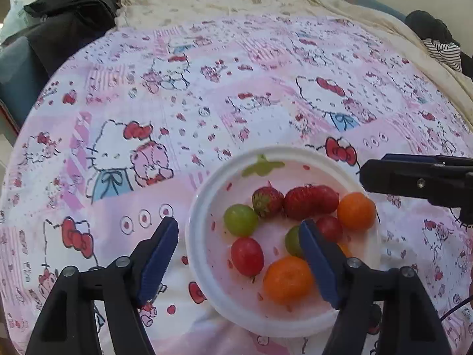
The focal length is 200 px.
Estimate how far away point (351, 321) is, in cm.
4.2
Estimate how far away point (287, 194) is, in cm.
19.6
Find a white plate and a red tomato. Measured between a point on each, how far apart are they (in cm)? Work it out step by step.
White plate: pixel (200, 221), depth ≈ 17.9 cm
Red tomato: pixel (247, 256), depth ≈ 16.3 cm
Offset across the image ≈ 5.0 cm
Depth offset = 17.9 - 16.3 = 1.6 cm
Straight-line distance = √(offset across the image² + depth offset²) = √(5.0² + 1.6²) = 5.2 cm
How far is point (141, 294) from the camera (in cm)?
6.0
